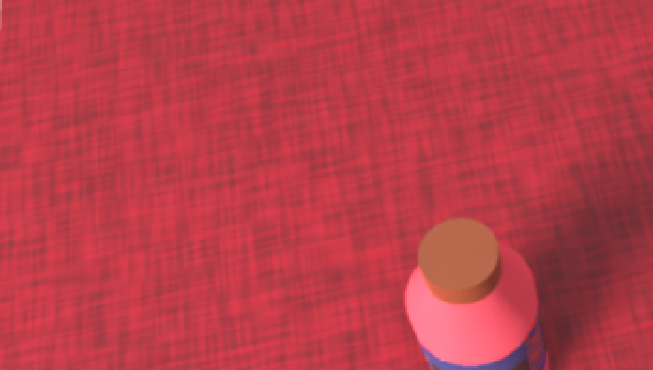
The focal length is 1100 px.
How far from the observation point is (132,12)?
2.176 ft

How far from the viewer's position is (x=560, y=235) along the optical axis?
1.711 feet

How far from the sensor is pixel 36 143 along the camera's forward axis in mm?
628

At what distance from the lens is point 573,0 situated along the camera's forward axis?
59.4 cm

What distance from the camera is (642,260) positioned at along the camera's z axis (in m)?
0.50
